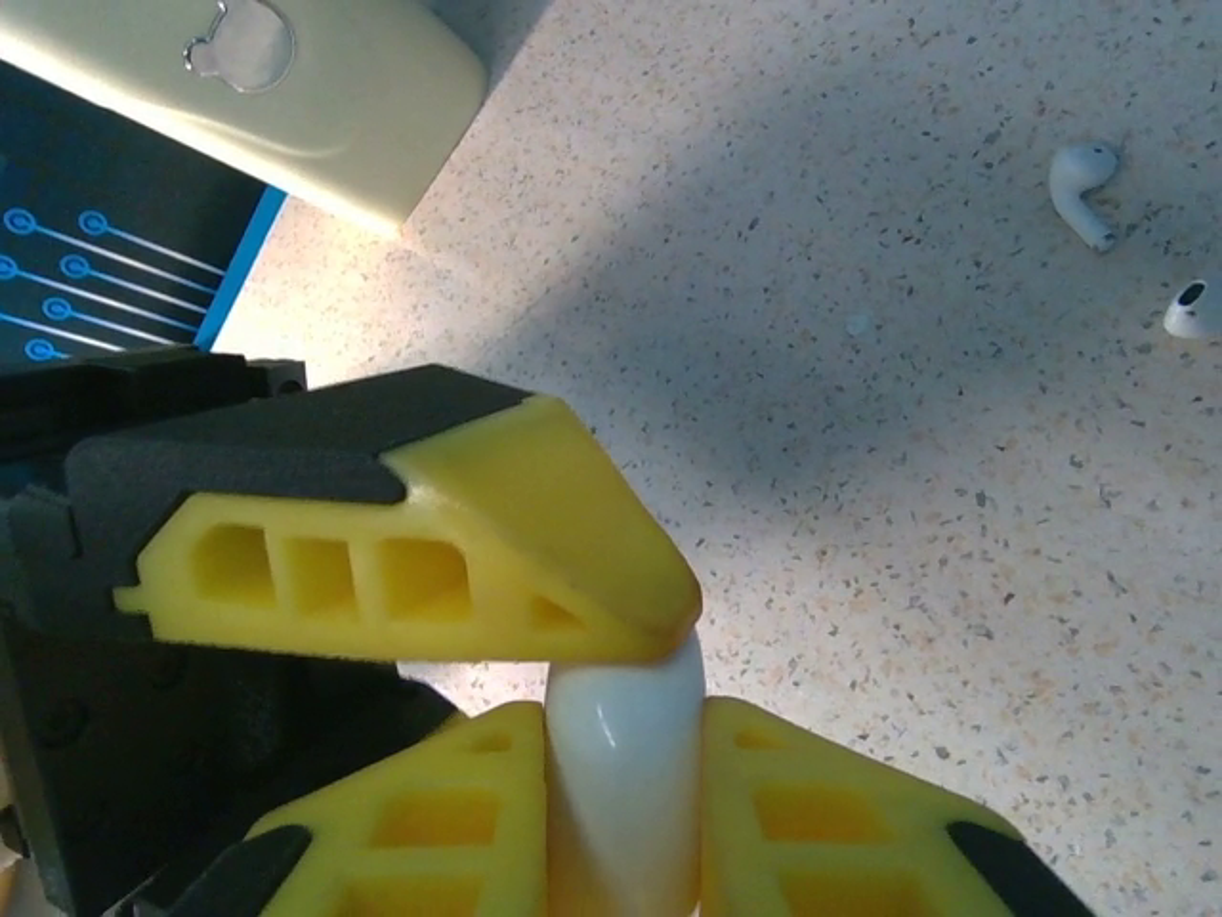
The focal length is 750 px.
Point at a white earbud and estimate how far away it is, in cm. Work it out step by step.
Position in the image: (1083, 167)
Edges: (1081, 237), (1084, 145)
Apparent span = √((1084 - 1081)² + (237 - 145)²) = 92 px
True span ≈ 2.6 cm
Depth = focal length × true span / apparent span = 750 × 2.6 / 92 = 21.2 cm
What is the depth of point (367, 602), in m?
0.084
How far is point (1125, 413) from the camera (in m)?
0.202
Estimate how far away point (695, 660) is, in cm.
8.7
